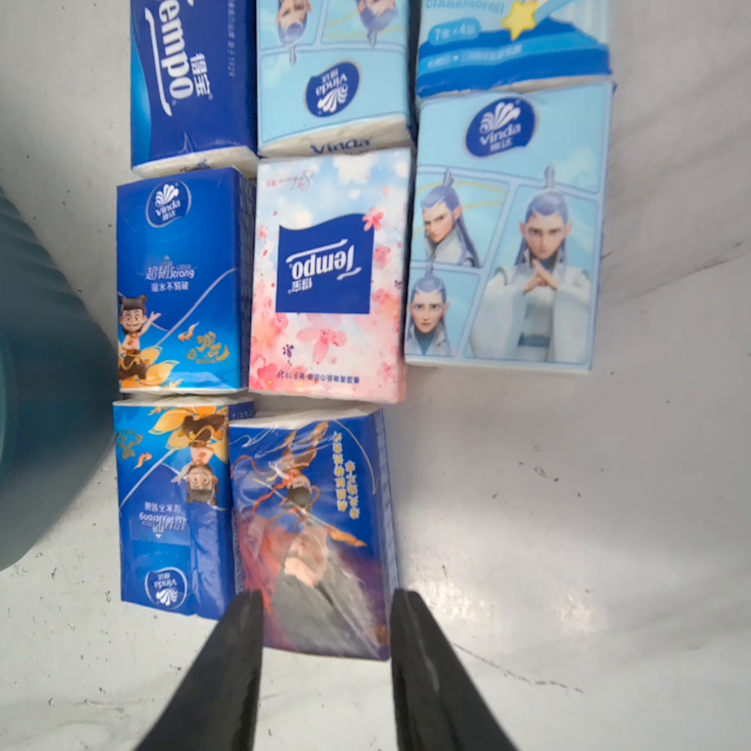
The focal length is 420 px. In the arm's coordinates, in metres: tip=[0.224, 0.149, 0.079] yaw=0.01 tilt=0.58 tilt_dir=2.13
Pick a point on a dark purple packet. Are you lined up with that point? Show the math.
Dark purple packet: at (315, 519)
Going straight down, the gripper lands at: (366, 551)
Error right in the image ≈ -0.017 m
Error up in the image ≈ 0.007 m
Image right, in the arm's axes = (cos(yaw), sin(yaw)) = (cos(0.01), sin(0.01)) = (1.000, 0.010)
Image up, in the arm's axes = (-sin(yaw), cos(yaw)) = (-0.010, 1.000)
Move = error right × image right + error up × image up = -0.017 × (1.000, 0.010) + 0.007 × (-0.010, 1.000) = (-0.017, 0.007) m
Target = tip + move = (0.224, 0.149) + (-0.017, 0.007) = (0.207, 0.156) m
Distance to move = √((-0.017)² + 0.007²) = 0.018 m
Lined up (within 0.02 m)? 0.018 < 0.02, so yes
